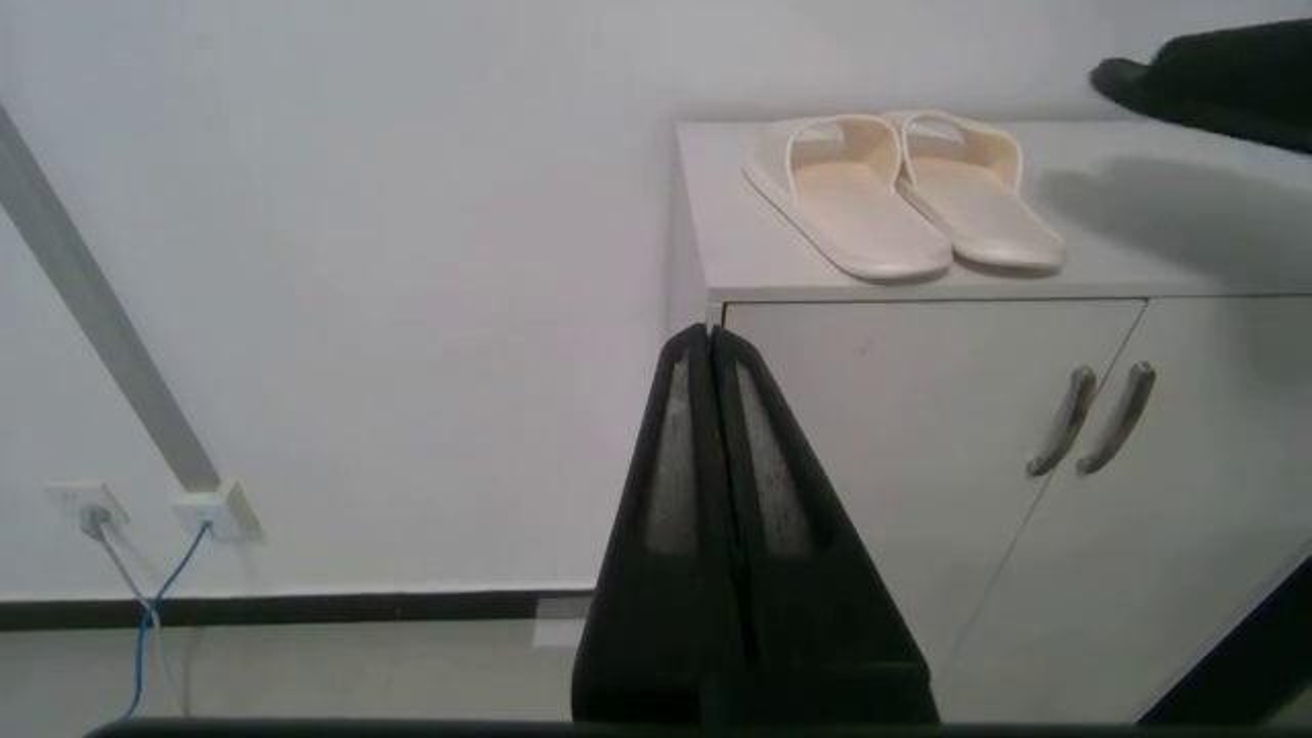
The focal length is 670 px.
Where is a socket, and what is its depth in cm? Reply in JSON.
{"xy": [220, 509], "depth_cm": 67.8}
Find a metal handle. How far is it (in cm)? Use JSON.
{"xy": [1140, 372], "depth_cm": 34.6}
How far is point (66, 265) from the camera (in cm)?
51.9
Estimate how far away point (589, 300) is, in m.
0.573
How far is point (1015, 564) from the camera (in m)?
0.456
